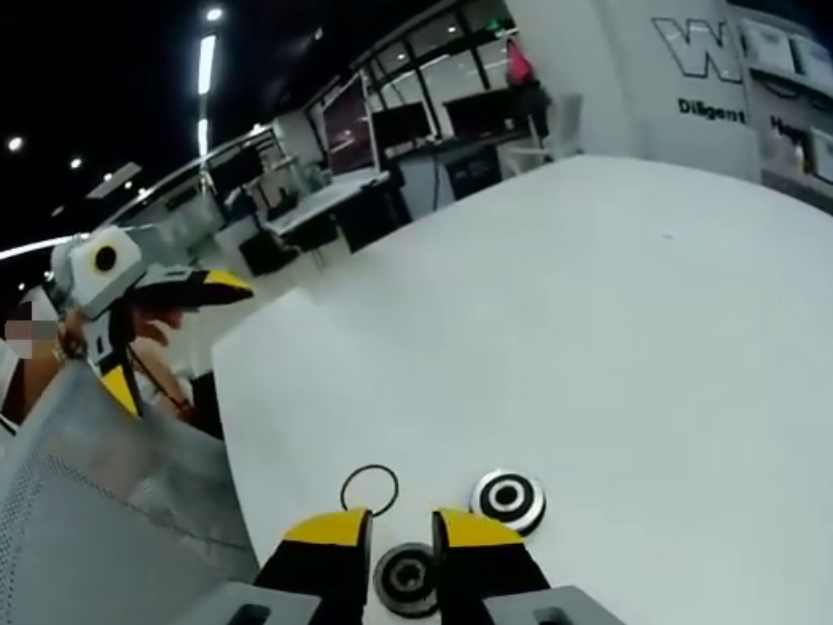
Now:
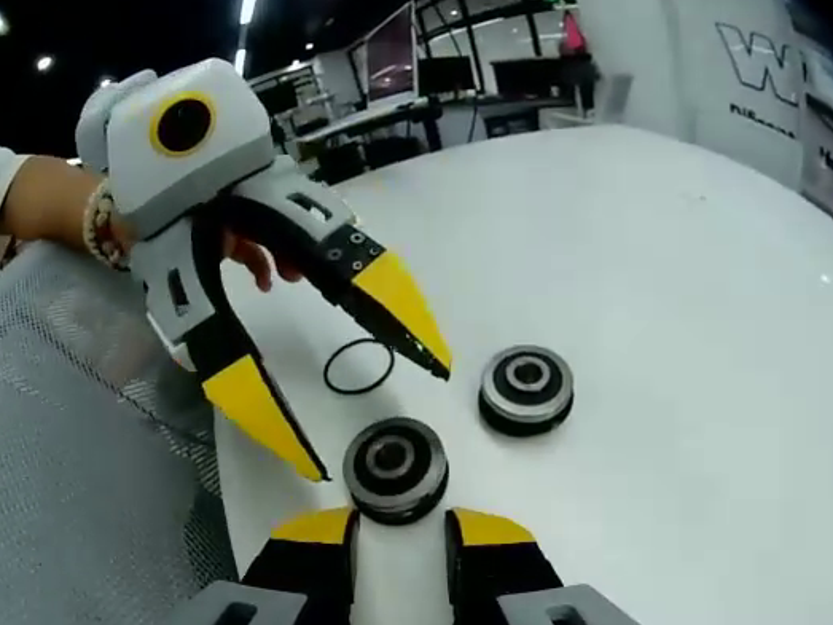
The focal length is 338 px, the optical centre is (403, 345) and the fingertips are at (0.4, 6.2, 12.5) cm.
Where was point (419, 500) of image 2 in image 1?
[432, 605]
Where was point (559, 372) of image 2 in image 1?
[532, 489]
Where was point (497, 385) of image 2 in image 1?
[483, 507]
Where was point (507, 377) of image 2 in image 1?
[490, 501]
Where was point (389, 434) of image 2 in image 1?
[405, 558]
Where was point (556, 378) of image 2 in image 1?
[529, 496]
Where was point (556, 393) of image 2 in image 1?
[529, 508]
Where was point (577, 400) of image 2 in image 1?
[550, 500]
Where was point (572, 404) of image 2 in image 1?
[545, 509]
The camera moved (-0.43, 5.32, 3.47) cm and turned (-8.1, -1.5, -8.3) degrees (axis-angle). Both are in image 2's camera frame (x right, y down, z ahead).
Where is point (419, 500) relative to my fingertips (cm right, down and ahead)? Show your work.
Same point in image 1: (432, 605)
Lens distortion: too large to triangulate
Estimated depth ≈ 11.2 cm
Right of the camera ≈ 0.6 cm
Down from the camera ≈ 5.6 cm
Offset = (right, down, depth) - fingertips = (0.6, 5.6, 11.2) - (0.4, 6.2, 12.5) = (0.2, -0.6, -1.3) cm
Between the fingers? yes
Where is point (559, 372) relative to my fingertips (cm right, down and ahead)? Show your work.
Same point in image 1: (532, 489)
Lens distortion: too large to triangulate
Estimated depth ≈ 13.7 cm
Right of the camera ≈ 6.9 cm
Down from the camera ≈ 1.2 cm
Offset = (right, down, depth) - fingertips = (6.9, 1.2, 13.7) - (0.4, 6.2, 12.5) = (6.5, -5.0, 1.2) cm
Between the fingers? no
